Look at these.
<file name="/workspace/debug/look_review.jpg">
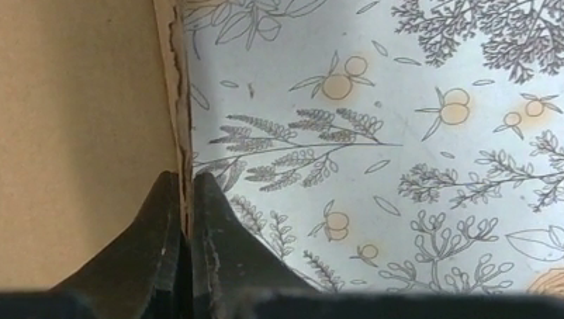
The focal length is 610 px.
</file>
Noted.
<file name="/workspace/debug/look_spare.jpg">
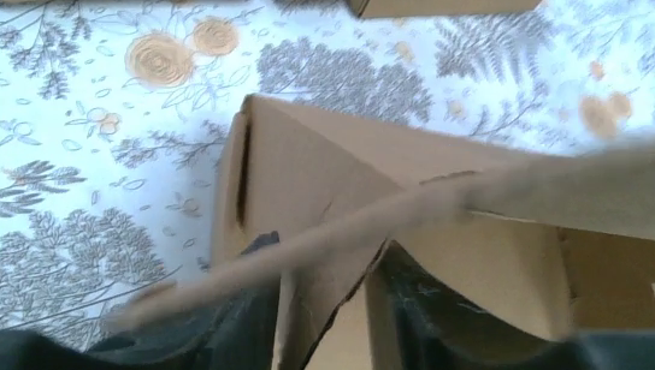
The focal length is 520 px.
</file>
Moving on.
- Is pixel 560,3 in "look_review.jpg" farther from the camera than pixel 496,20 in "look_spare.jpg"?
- No
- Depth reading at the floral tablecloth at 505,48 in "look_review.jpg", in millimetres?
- 244 mm
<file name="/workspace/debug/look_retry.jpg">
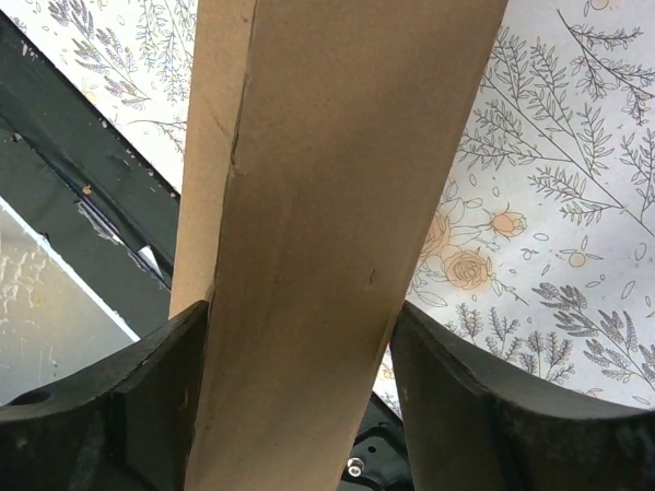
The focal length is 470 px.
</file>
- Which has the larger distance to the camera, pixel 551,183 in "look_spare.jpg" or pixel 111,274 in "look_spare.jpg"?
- Pixel 111,274 in "look_spare.jpg"
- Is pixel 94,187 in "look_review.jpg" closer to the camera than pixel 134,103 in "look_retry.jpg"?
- Yes
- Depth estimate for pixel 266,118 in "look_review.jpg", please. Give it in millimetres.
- 252 mm
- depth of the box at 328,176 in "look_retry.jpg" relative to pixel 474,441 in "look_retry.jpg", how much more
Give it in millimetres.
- 46 mm
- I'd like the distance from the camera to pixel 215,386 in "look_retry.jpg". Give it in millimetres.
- 132 mm
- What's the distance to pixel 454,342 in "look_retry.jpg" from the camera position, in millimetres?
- 102 mm
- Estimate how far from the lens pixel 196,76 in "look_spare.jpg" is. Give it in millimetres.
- 316 mm
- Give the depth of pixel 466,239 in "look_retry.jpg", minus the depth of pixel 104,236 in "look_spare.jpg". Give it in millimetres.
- 42 mm
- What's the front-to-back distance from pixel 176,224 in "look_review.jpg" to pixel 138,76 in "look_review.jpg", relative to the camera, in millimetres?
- 106 mm
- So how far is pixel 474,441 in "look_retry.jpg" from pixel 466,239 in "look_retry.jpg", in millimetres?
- 245 mm
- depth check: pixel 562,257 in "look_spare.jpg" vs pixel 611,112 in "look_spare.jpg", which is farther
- Pixel 611,112 in "look_spare.jpg"
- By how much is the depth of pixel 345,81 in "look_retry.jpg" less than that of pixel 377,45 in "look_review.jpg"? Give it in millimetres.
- 131 mm
